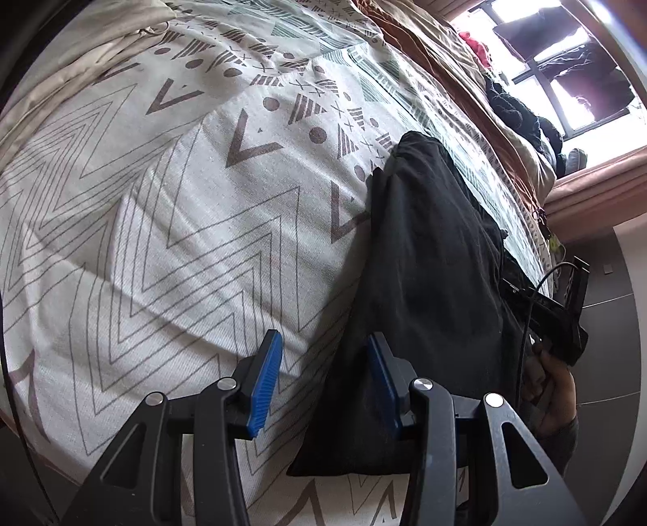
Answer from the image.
what depth is the spot at (x=138, y=329) at
Report lengths in inches. Format: JSON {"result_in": 3.2}
Compare the depth of the spot at (x=250, y=336) and the spot at (x=306, y=287). Which is farther? Format: JSON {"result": "spot at (x=306, y=287)"}
How far away does the spot at (x=453, y=190) sit from the point where this was shot? Report lengths in inches. Format: JSON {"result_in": 8.5}
Can you estimate how far the spot at (x=203, y=187) is from the spot at (x=345, y=317)? Report lengths in inches. Format: JSON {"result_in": 4.3}
Does the spot at (x=345, y=317) fall at a range of less than 9 in from the camera? Format: JSON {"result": true}
How far is the spot at (x=453, y=190) away from the spot at (x=313, y=387)? Report lengths in inches. Format: JSON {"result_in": 8.6}
The spot at (x=203, y=187) — depth? Report lengths in inches. Format: JSON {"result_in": 4.5}
What's the 3D distance the spot at (x=250, y=336) to the spot at (x=138, y=329)? Report lengths in inches. Format: JSON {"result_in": 2.1}
